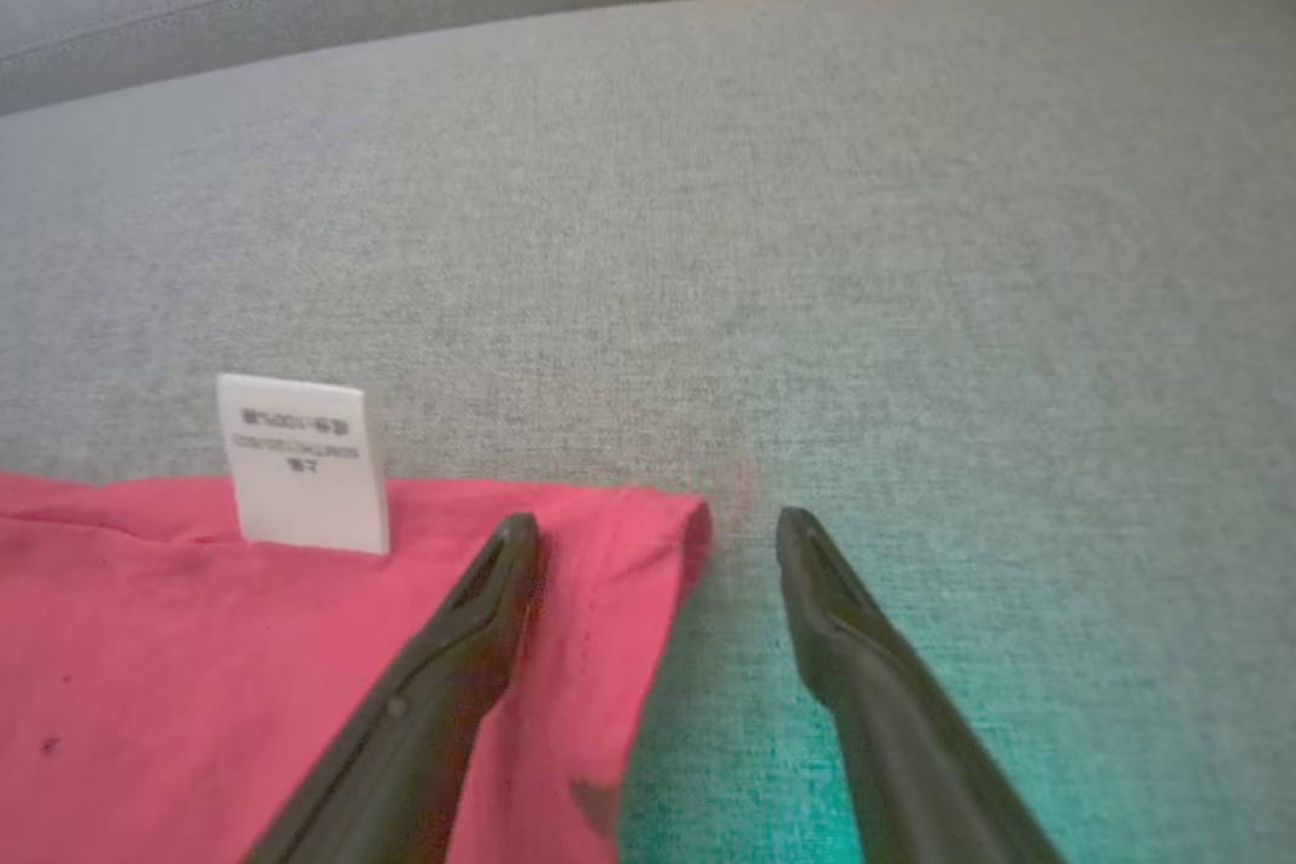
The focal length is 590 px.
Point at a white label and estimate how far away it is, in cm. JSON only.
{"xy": [304, 463], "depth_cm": 10.0}
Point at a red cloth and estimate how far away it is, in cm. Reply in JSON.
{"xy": [118, 675], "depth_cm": 10.4}
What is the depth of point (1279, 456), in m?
0.111
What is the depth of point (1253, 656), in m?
0.097
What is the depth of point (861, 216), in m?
0.144
